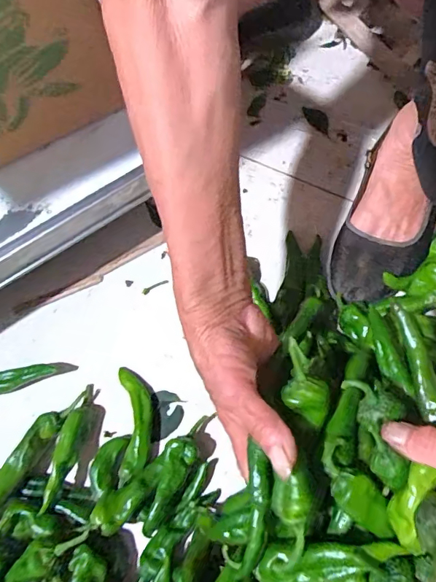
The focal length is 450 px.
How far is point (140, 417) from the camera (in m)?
0.422
